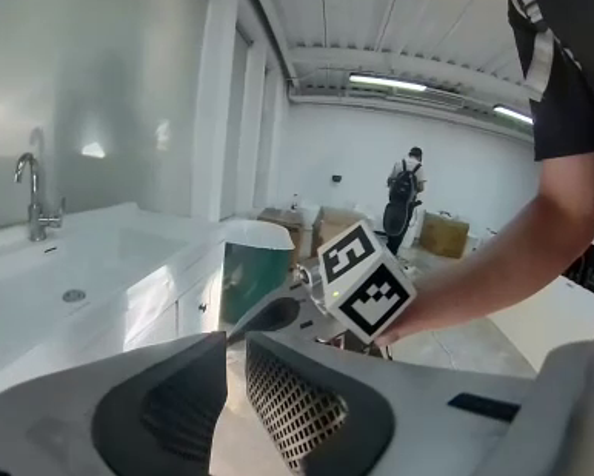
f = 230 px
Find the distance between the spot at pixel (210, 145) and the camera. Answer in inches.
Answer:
60.0
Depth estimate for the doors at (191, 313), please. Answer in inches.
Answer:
25.6
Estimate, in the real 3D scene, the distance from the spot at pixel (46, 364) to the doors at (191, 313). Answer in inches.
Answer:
19.0
